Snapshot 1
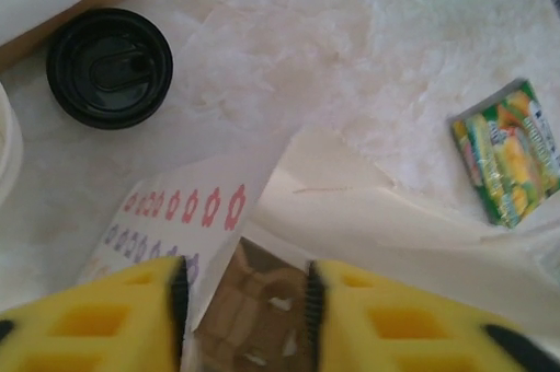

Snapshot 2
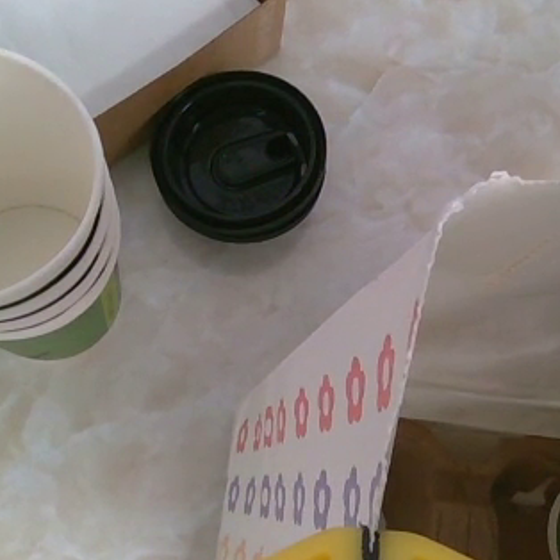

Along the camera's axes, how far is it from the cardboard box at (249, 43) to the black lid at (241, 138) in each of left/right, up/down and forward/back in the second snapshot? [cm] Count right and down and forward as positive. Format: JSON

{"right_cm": -0.4, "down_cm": 5.1, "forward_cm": 0.0}

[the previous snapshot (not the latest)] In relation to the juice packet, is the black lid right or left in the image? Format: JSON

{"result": "left"}

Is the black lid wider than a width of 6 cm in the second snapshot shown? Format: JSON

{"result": true}

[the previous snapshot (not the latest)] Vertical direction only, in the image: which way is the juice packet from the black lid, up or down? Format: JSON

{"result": "down"}

